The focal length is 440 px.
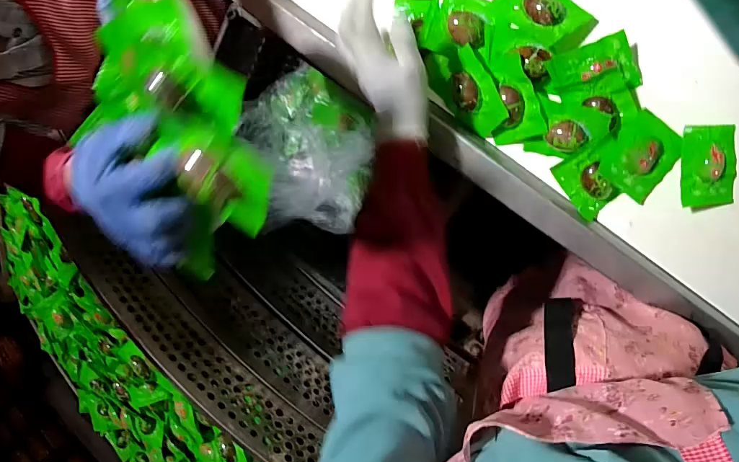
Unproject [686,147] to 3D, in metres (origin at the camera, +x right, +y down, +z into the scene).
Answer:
(0.336, -0.080, 0.379)

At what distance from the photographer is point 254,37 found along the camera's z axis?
716 mm

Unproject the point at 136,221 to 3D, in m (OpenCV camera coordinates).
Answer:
(-0.186, 0.001, 0.317)

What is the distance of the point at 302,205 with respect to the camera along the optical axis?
0.776m

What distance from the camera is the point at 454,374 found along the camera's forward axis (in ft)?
3.018

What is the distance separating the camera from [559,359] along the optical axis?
0.404m

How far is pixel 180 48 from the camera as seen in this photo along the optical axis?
0.252 meters

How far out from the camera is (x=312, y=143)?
2.716ft

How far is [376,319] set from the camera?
38.7cm

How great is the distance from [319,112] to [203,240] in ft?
1.520

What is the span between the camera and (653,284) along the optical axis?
0.450 meters

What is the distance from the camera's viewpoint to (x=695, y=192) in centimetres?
39.2

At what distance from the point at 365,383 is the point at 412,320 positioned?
0.077 metres

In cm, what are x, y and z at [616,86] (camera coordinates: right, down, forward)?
(25.6, -14.8, 39.2)

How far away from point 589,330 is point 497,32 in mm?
349
